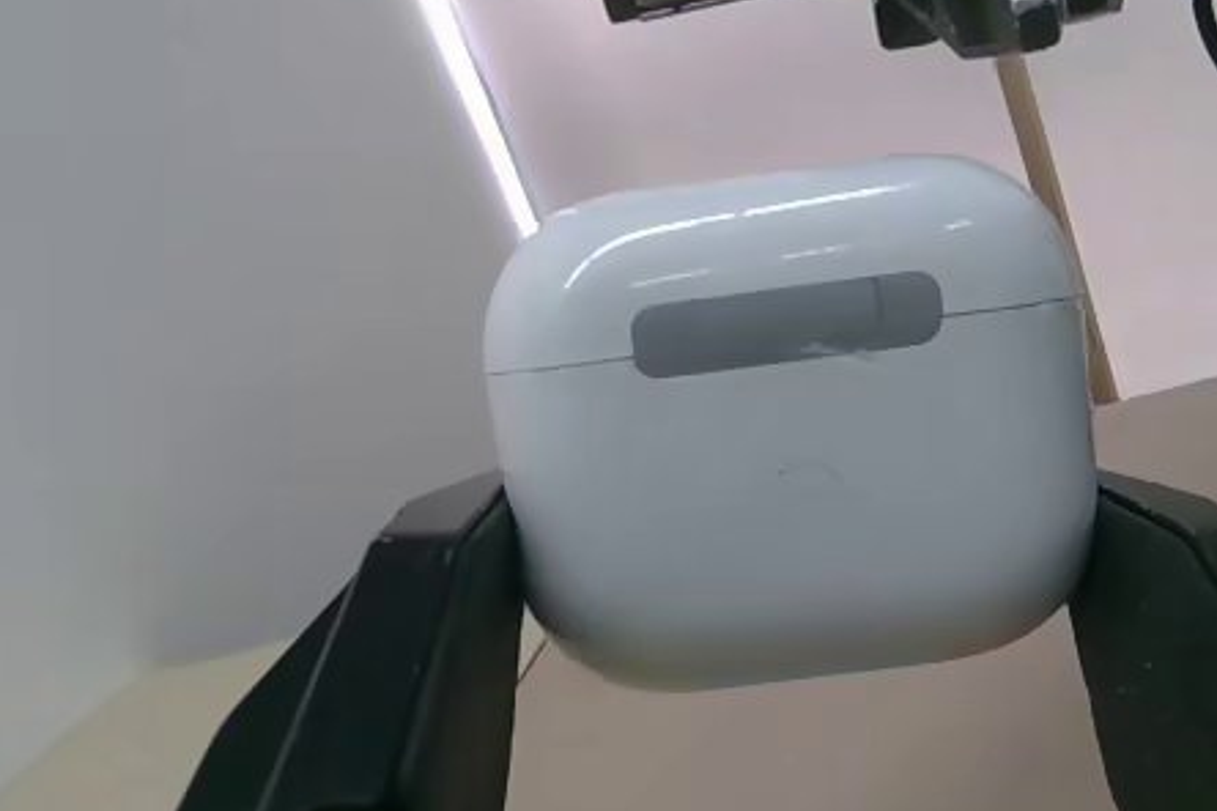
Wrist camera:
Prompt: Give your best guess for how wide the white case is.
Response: About 47 millimeters across.

